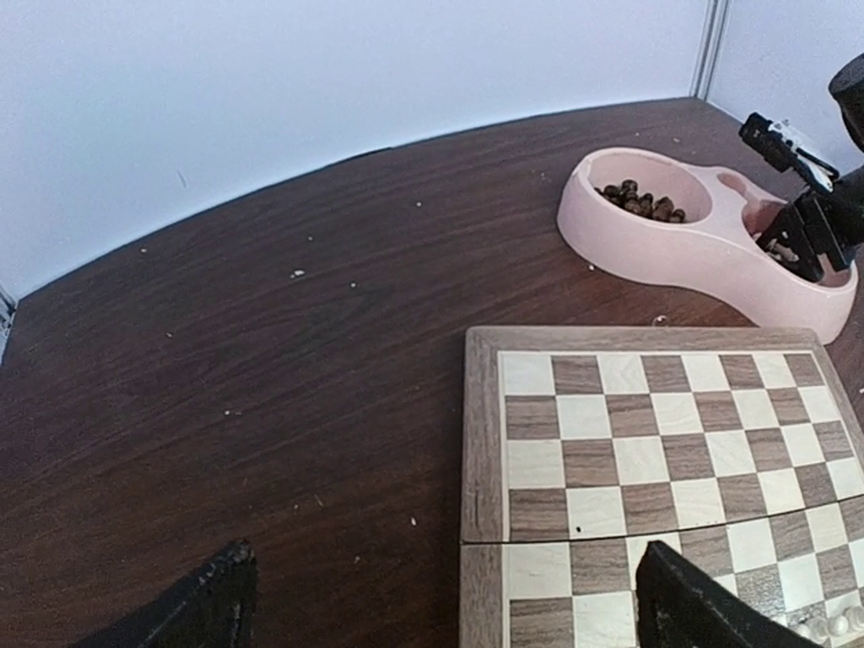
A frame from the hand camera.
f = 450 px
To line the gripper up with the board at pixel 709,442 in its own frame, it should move 0.156 metres right and 0.067 metres down.
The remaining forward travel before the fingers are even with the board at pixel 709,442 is 0.128 metres.
